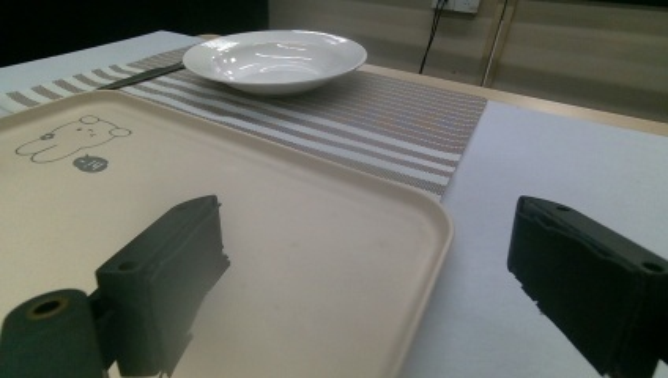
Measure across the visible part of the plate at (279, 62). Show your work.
Physical span ≈ 19.6 cm
Edges: (183, 62), (363, 62)
Span in pixels = 363 - 183 = 180 px
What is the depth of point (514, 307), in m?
0.176
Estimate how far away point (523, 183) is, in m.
0.261
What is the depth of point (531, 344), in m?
0.161
